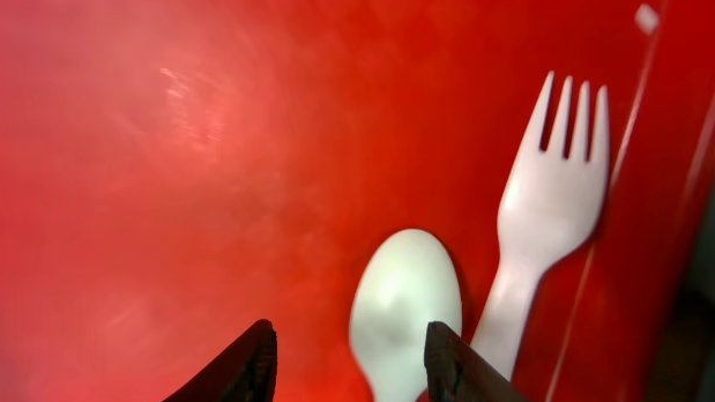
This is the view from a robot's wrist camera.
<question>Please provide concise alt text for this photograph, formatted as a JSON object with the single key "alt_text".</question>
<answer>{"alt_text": "A white fork and a white spoon lying on a red surface, with dark gripper fingers at the bottom edge."}</answer>
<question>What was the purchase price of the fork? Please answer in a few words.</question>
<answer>The photograph cannot show that.</answer>
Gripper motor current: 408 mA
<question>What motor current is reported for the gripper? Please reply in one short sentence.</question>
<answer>The reported gripper motor current is 408 mA.</answer>
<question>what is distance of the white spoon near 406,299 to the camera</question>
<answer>11 centimetres</answer>
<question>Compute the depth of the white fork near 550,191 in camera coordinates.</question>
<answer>11 centimetres</answer>
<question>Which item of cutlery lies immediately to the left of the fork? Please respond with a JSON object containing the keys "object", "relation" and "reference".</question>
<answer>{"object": "spoon", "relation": "to the left of", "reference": "fork"}</answer>
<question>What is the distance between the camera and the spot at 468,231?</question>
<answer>12 centimetres</answer>
